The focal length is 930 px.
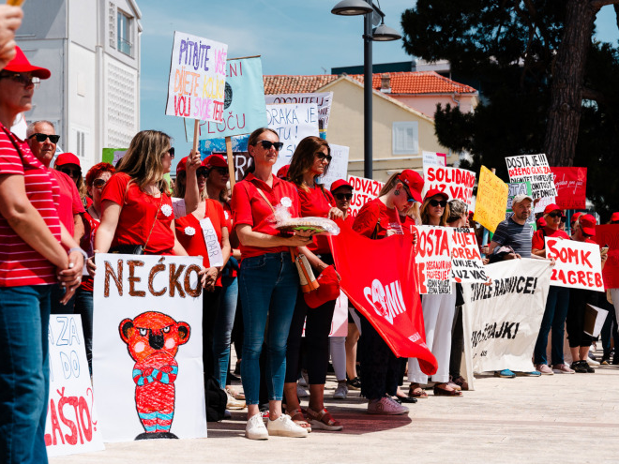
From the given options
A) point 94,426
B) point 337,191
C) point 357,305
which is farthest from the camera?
point 337,191

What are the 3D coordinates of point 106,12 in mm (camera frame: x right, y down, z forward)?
(-9088, -9823, 41318)

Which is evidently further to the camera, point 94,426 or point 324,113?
point 324,113

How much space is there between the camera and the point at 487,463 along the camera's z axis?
5.32 metres

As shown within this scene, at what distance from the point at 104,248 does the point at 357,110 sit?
5344 centimetres

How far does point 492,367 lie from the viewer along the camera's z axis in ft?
35.3

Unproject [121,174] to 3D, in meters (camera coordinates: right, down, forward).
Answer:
(-1.22, -0.37, 6.00)

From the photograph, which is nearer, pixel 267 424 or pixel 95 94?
pixel 267 424

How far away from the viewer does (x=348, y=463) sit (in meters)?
5.26

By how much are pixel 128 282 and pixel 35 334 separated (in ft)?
7.75

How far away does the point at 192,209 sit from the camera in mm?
7157

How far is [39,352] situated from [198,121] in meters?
4.45

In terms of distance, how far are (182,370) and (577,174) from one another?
1295cm

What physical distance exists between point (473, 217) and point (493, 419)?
5663 mm

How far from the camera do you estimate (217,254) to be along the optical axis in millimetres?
6927

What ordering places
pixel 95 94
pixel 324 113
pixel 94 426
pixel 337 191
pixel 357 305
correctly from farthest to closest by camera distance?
pixel 95 94 → pixel 324 113 → pixel 337 191 → pixel 357 305 → pixel 94 426

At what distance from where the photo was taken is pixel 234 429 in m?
6.53

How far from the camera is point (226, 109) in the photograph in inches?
413

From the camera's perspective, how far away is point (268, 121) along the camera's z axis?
12.5m

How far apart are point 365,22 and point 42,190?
1009cm

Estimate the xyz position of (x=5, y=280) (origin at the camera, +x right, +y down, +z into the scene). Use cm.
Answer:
(-116, 19, 350)

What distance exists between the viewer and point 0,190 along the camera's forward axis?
3.42 m

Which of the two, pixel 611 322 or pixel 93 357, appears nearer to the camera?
pixel 93 357
